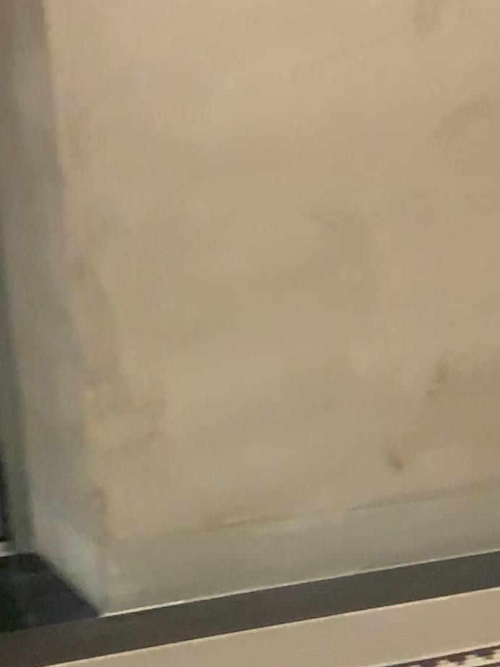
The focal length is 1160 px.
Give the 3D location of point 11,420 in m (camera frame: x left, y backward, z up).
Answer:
(0.77, -3.71, -0.28)

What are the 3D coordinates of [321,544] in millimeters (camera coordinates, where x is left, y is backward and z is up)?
(-222, -3594, -659)

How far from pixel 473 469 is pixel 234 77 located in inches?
56.3

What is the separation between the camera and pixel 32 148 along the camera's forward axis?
327cm

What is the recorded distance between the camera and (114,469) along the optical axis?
334 cm

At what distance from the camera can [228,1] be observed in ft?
10.4

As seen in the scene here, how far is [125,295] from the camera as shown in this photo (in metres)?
3.25

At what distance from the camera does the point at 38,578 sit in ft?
12.1

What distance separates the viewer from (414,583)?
139 inches

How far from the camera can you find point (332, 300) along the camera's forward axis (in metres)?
3.43

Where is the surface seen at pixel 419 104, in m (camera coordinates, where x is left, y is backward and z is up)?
(-0.48, -3.40, 0.65)

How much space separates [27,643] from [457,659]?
119 cm

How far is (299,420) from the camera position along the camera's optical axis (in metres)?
3.48

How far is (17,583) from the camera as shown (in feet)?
12.0
